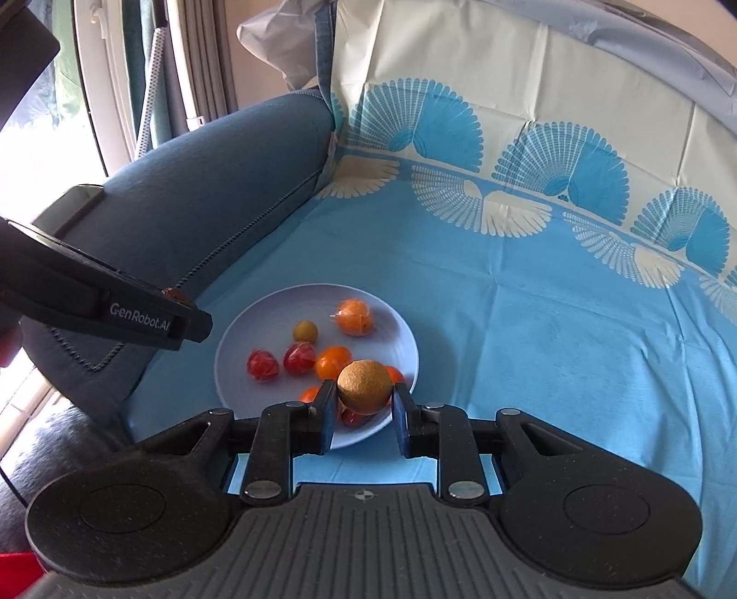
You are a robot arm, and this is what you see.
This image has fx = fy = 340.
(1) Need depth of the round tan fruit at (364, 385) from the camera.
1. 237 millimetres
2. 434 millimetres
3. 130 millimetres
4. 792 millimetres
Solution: 3
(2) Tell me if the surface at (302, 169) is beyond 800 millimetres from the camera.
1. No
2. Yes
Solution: 1
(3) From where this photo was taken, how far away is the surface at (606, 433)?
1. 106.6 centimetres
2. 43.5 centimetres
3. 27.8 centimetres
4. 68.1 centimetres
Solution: 3
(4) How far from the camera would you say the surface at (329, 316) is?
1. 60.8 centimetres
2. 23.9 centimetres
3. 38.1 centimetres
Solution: 3
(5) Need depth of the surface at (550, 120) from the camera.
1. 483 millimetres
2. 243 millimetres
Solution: 1
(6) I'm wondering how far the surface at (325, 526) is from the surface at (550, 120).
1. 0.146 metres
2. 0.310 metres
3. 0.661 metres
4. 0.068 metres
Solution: 3
